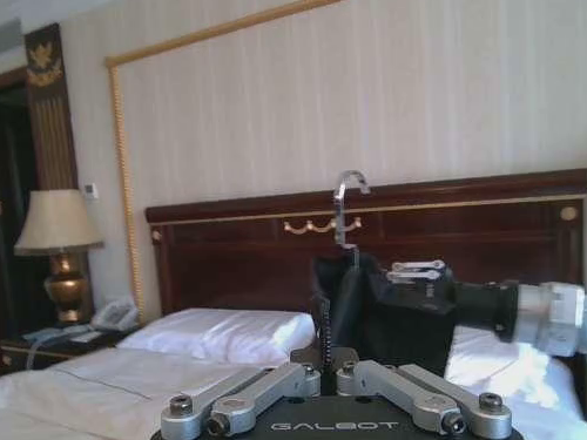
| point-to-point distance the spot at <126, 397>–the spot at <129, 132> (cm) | 162 |
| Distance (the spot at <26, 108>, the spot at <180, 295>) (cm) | 216 |
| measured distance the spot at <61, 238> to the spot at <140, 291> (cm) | 49 |
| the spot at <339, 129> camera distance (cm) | 197 |
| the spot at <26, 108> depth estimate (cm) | 349 |
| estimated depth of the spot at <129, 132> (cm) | 252 |
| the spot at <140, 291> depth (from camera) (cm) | 257 |
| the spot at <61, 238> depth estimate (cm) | 236 |
